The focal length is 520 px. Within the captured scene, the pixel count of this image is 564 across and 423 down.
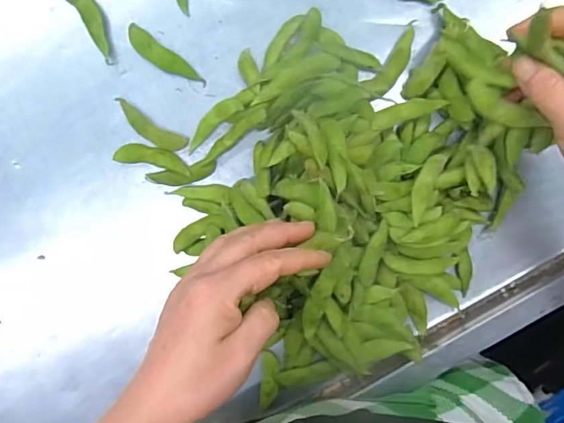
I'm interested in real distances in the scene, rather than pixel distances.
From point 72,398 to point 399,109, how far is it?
0.34m

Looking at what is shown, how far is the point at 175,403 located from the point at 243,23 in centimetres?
27.7

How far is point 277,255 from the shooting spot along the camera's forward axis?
0.981 feet

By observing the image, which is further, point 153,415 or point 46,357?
point 46,357

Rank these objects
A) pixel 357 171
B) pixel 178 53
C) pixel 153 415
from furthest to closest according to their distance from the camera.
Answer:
1. pixel 178 53
2. pixel 357 171
3. pixel 153 415

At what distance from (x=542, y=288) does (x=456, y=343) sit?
0.254ft

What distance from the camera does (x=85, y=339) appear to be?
0.41 metres

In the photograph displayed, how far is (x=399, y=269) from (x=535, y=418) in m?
0.14

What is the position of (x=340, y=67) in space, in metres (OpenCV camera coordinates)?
(0.042, -0.105, 0.386)

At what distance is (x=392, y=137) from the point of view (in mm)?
385

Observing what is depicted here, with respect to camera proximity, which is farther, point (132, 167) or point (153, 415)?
point (132, 167)

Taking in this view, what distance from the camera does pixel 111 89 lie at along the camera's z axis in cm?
39.8

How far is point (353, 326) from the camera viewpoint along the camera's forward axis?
0.39 m

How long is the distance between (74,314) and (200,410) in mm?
190

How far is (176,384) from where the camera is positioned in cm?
26.6

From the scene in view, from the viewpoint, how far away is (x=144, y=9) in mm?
392

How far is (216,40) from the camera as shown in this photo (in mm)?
398

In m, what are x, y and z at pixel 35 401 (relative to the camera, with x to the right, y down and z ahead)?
(-0.203, 0.156, 0.417)

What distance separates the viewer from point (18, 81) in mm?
395

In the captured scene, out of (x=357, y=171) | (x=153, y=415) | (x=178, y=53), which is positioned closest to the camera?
(x=153, y=415)

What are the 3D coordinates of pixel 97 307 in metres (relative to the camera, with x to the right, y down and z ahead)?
(-0.148, 0.077, 0.411)

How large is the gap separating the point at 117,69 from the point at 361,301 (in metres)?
0.26
